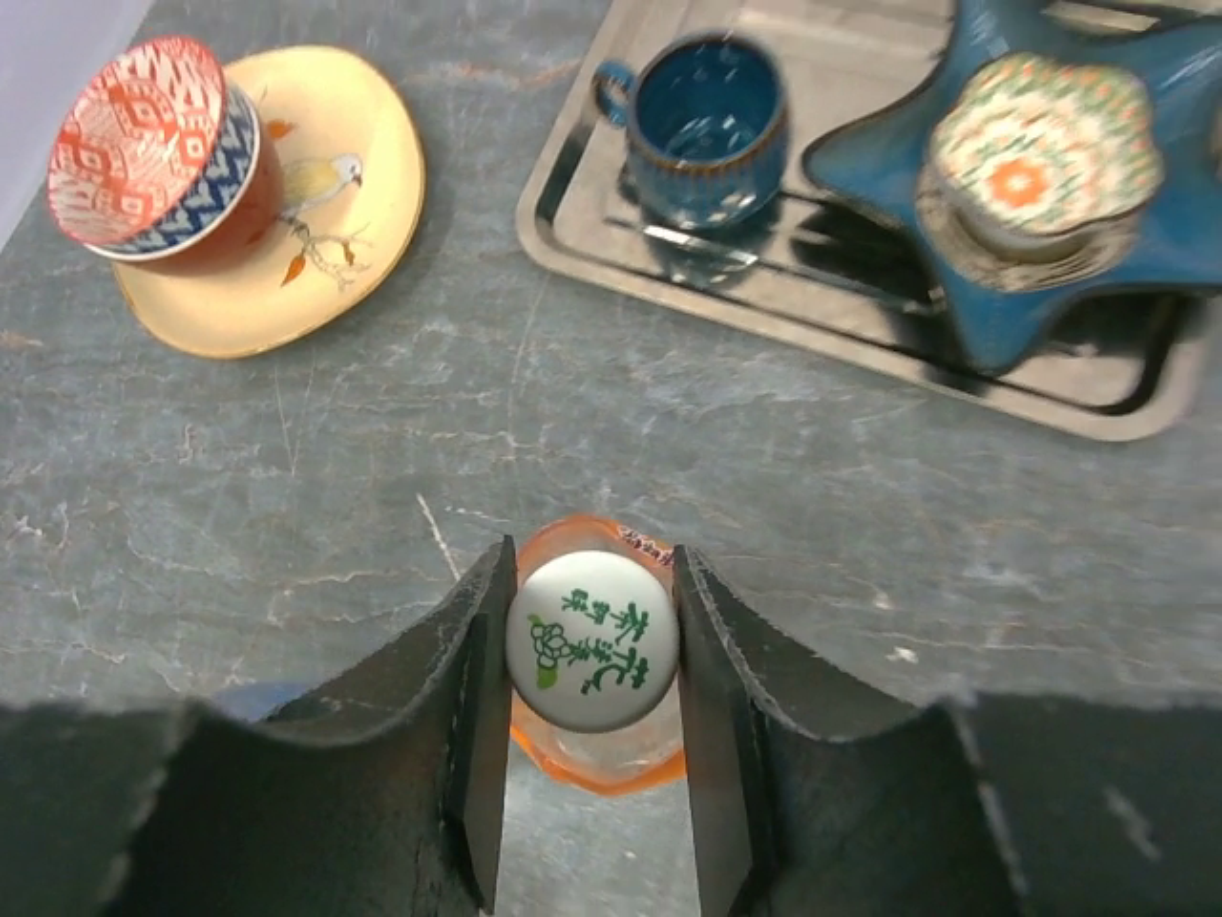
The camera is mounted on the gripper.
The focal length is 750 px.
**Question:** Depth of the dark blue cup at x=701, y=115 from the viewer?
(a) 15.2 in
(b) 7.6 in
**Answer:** a

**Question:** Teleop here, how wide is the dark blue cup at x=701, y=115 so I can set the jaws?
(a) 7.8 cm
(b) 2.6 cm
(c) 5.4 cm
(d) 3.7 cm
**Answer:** a

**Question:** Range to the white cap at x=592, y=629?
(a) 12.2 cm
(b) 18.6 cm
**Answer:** a

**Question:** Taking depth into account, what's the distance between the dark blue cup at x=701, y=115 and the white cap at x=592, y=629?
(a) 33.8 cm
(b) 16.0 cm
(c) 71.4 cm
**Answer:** a

